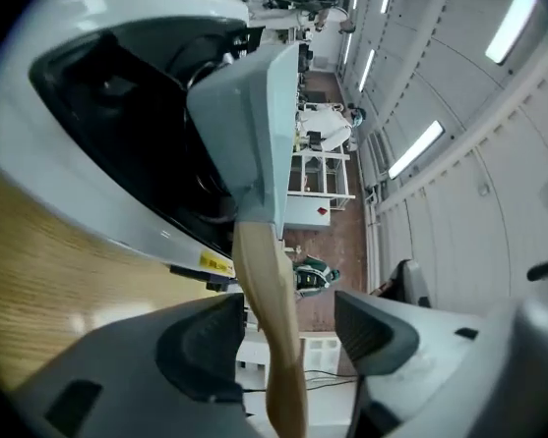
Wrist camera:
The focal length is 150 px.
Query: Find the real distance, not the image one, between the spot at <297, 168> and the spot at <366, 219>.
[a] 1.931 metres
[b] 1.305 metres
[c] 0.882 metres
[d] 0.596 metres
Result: a
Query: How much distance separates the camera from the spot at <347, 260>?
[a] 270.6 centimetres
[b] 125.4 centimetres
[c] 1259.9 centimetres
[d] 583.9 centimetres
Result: a
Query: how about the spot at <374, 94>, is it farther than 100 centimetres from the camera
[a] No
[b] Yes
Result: b
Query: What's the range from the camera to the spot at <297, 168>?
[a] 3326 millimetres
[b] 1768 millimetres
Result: a
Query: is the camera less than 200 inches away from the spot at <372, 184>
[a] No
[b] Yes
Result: b
